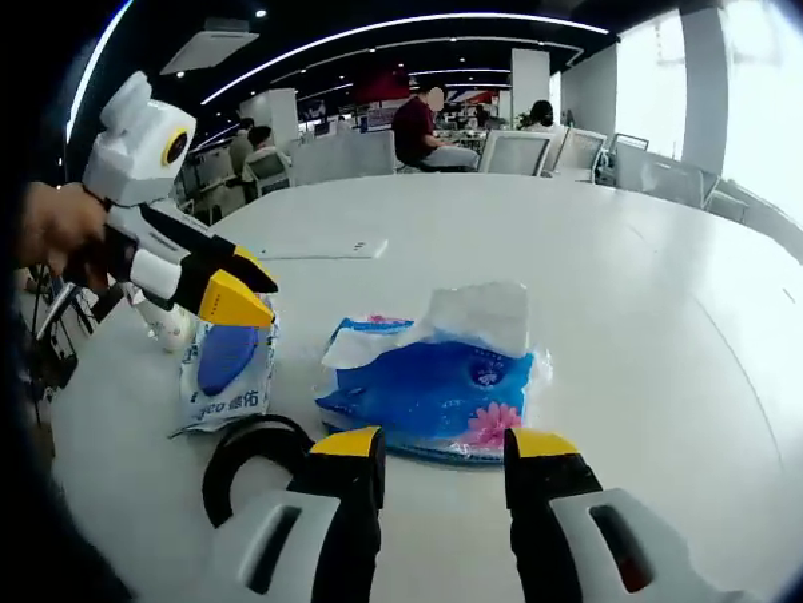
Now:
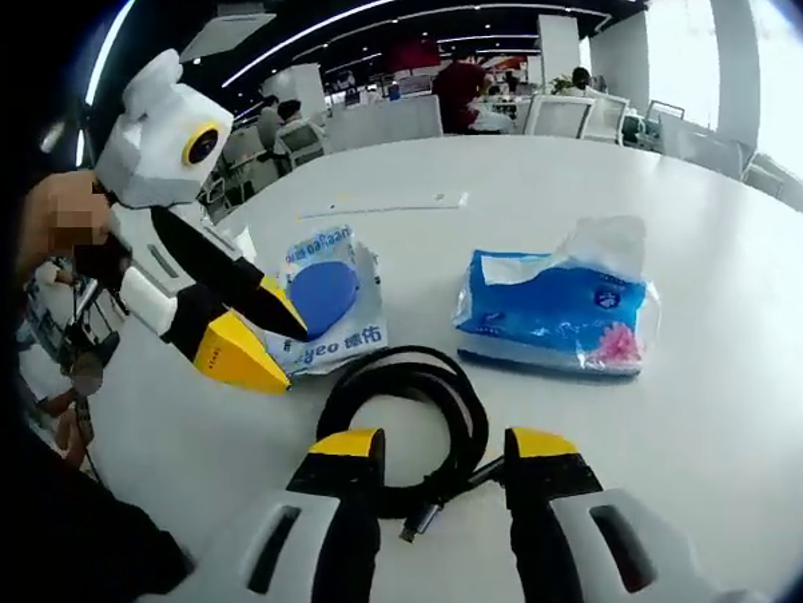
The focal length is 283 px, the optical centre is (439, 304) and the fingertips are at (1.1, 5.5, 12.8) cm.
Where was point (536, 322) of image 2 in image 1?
[399, 402]
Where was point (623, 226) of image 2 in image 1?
[498, 295]
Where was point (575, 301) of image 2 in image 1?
[445, 378]
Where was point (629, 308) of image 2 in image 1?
[514, 385]
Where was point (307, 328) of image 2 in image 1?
[209, 384]
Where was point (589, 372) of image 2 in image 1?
[460, 457]
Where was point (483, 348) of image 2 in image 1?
[344, 424]
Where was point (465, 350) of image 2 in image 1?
[329, 424]
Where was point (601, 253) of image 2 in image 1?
[474, 325]
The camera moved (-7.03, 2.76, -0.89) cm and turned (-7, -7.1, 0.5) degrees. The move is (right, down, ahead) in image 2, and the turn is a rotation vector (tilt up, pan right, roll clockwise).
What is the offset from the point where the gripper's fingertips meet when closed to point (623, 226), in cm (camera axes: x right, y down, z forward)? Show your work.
Same point in image 1: (498, 295)
Lens distortion: too large to triangulate
Estimated depth: about 15.2 cm
Right of the camera: about 12.1 cm
Down from the camera: about -5.1 cm
Offset = (right, down, depth) - fingertips = (12.1, -5.1, 15.2) - (1.1, 5.5, 12.8) = (11.0, -10.6, 2.4) cm
Between the fingers? no
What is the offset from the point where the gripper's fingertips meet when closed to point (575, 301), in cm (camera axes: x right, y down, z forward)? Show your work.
Same point in image 1: (445, 378)
Lens distortion: too large to triangulate
Estimated depth: about 18.7 cm
Right of the camera: about 9.8 cm
Down from the camera: about -0.2 cm
Offset = (right, down, depth) - fingertips = (9.8, -0.2, 18.7) - (1.1, 5.5, 12.8) = (8.7, -5.7, 5.9) cm
Between the fingers? no
